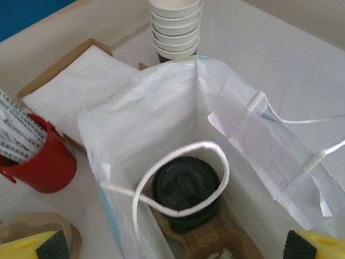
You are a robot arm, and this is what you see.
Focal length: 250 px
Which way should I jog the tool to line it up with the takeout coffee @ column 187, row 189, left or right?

right

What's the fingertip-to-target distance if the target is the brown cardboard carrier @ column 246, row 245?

29 cm

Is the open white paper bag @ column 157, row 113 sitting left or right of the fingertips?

left

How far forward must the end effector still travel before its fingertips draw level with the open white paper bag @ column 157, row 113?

18 cm

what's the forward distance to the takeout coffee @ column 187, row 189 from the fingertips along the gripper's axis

19 cm

